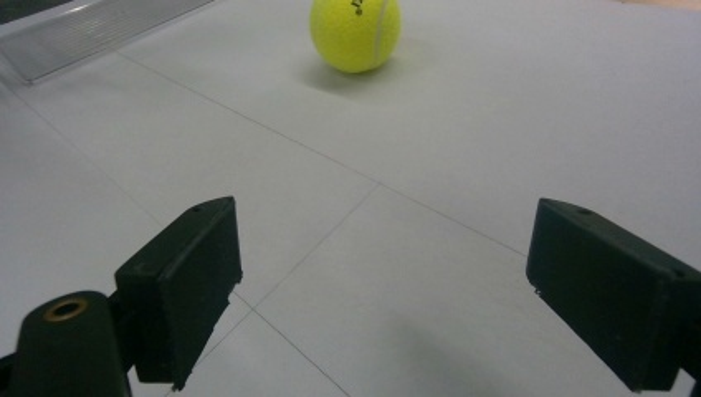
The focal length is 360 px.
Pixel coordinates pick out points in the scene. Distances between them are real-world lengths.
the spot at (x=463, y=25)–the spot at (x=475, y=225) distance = 227 mm
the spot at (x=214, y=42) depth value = 351 mm
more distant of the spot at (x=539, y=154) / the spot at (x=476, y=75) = the spot at (x=476, y=75)
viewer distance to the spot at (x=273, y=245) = 181 mm
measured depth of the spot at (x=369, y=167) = 210 mm
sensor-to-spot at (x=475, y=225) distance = 176 mm
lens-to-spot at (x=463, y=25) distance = 322 mm
